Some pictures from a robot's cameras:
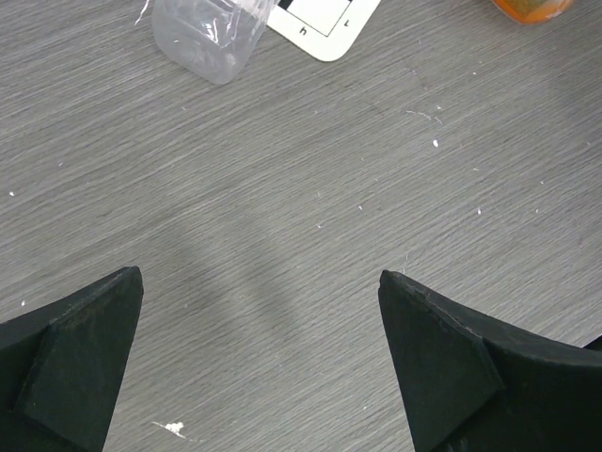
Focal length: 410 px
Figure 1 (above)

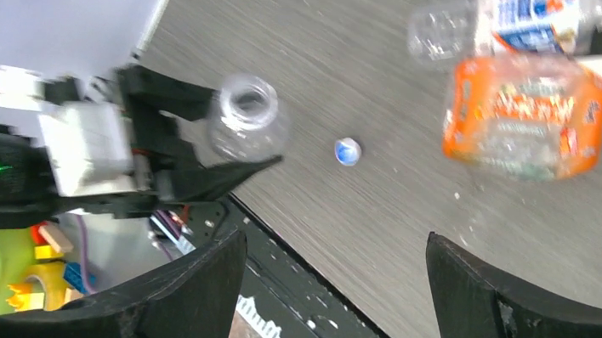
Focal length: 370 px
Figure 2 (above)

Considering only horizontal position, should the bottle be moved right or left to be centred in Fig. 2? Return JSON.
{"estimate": "left"}
